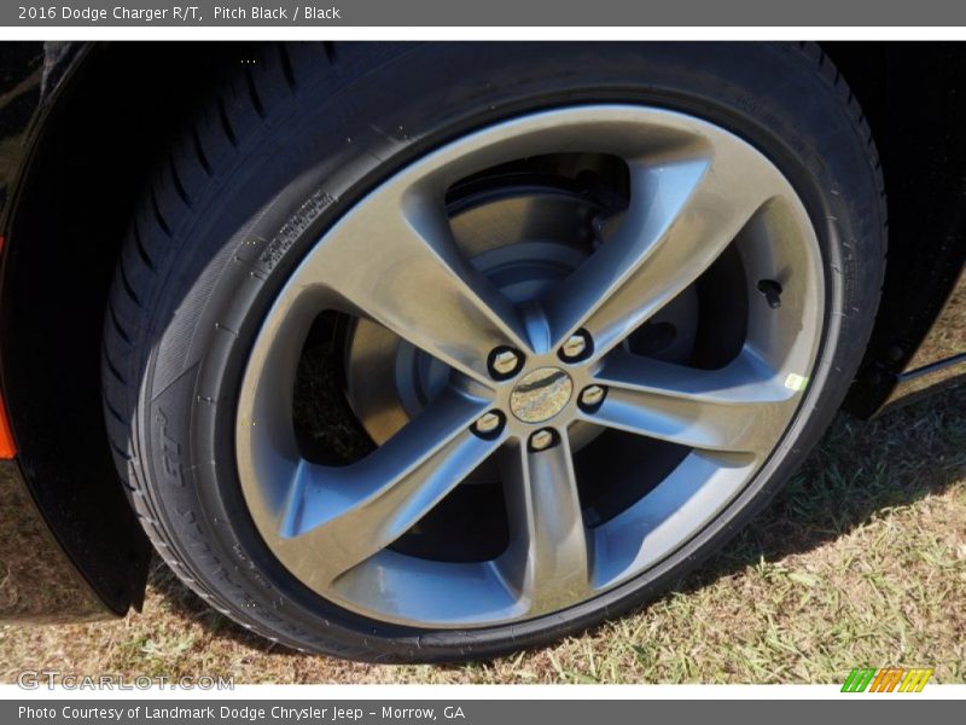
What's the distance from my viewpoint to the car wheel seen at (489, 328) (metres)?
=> 1.327 metres
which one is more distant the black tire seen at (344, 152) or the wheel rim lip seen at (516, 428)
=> The wheel rim lip
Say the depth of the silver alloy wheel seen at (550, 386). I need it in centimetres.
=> 138.1 centimetres
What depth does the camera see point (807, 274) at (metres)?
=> 1.383 metres
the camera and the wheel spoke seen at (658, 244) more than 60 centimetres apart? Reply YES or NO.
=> YES
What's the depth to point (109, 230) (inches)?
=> 50.8 inches
